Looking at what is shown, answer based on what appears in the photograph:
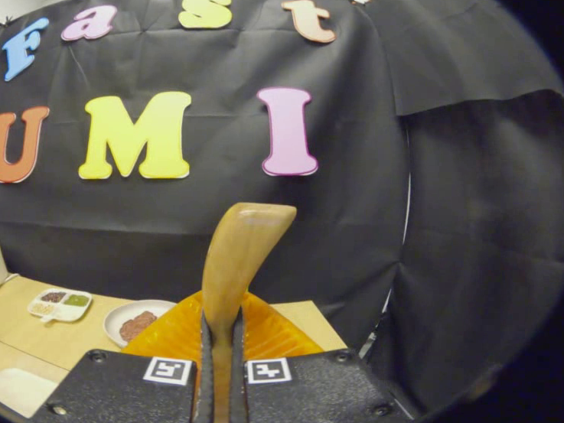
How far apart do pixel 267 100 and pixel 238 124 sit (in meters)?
0.124

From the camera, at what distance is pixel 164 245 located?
644 millimetres

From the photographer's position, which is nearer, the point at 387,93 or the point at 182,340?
the point at 182,340

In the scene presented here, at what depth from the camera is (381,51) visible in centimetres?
72.0

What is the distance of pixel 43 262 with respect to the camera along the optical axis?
50.8cm

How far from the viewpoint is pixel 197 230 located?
2.190 ft

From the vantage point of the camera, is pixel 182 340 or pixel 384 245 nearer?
pixel 182 340

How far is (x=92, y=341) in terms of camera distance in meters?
0.319

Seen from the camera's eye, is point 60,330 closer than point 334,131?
Yes

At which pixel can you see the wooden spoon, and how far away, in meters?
(238, 252), 0.099 meters

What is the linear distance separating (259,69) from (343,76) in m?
0.291

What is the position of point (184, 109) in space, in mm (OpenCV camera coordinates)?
(-279, -350, 630)

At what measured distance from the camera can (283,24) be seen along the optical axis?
2.132 ft

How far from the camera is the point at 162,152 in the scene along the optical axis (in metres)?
0.627

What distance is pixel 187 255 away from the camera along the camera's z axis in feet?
2.194

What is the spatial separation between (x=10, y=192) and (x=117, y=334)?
0.685m

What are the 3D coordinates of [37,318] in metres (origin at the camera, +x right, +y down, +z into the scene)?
(-0.528, 0.313, 0.295)

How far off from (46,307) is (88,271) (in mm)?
243
